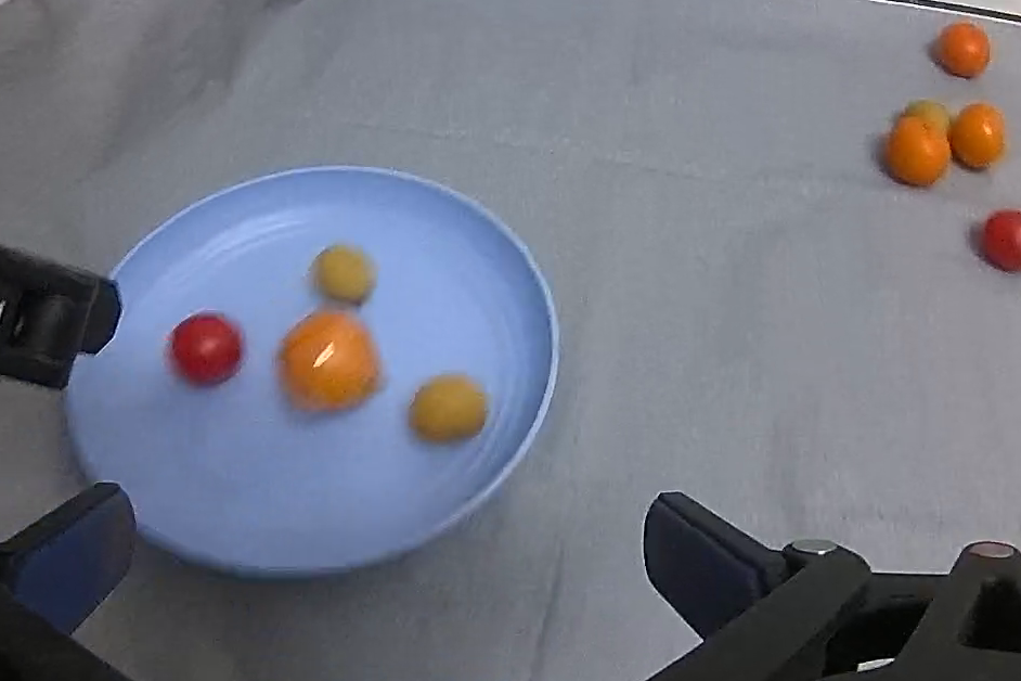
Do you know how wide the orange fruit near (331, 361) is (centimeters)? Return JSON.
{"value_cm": 4.0}
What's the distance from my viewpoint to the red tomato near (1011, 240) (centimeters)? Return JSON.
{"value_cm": 32.3}
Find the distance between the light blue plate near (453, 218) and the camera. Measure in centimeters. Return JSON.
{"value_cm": 36.4}
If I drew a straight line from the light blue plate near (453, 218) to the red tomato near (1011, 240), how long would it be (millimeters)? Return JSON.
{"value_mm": 290}
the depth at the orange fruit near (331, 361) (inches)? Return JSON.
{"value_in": 12.2}
